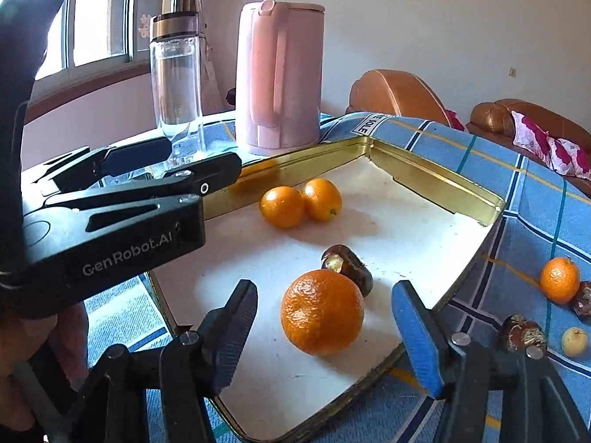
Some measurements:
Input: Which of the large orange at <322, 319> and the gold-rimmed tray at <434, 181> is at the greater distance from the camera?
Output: The gold-rimmed tray
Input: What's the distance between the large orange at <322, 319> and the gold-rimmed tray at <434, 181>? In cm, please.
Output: Roughly 22.4 cm
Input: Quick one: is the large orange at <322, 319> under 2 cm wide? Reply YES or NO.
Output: NO
